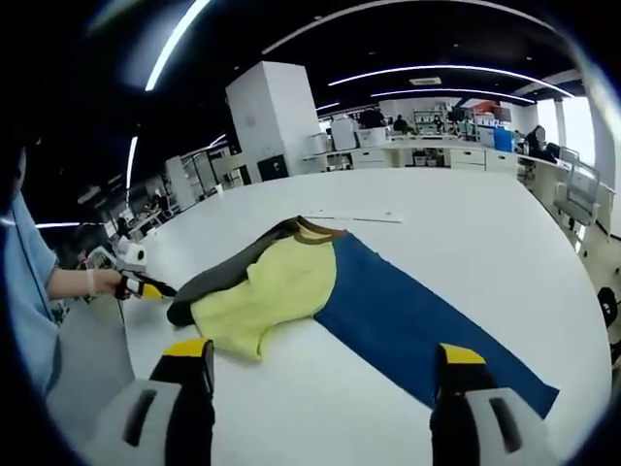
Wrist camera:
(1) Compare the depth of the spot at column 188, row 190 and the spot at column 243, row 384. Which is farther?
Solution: the spot at column 188, row 190
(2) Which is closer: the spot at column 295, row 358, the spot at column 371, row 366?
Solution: the spot at column 371, row 366
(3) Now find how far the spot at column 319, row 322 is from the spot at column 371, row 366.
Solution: 88 millimeters
